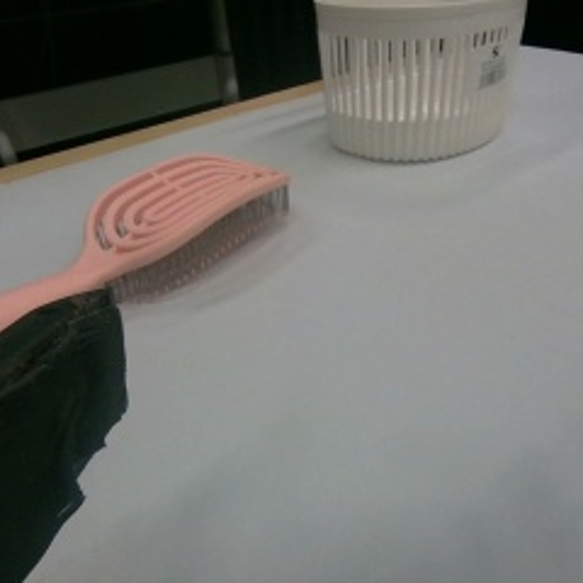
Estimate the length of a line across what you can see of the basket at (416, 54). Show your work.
Actual span ~ 13.1 cm
Opposite edges: (324, 81), (508, 81)
Span in the image = 508 - 324 = 184 px
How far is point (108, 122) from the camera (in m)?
1.749
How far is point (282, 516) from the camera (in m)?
0.162
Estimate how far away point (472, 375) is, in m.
0.207
